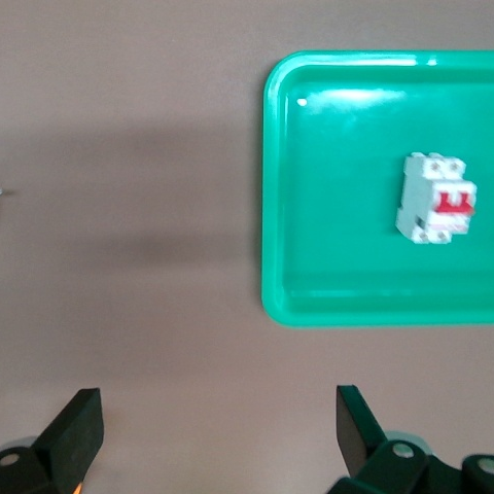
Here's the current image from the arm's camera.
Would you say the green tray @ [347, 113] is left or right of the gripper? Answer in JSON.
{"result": "right"}
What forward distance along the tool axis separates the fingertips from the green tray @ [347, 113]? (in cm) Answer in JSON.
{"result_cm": 22.9}
